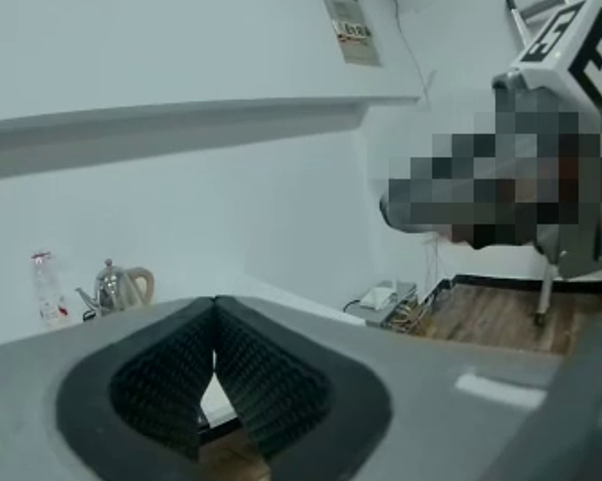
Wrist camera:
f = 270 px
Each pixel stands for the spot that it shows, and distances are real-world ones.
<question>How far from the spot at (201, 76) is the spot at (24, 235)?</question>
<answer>approximately 83.9 centimeters</answer>
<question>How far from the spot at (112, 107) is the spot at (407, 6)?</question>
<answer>approximately 225.2 centimeters</answer>
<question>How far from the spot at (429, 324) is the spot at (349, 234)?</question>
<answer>approximately 68.4 centimeters</answer>
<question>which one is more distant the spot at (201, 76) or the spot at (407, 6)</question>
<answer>the spot at (407, 6)</answer>
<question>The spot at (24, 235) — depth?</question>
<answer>approximately 60.0 centimeters</answer>
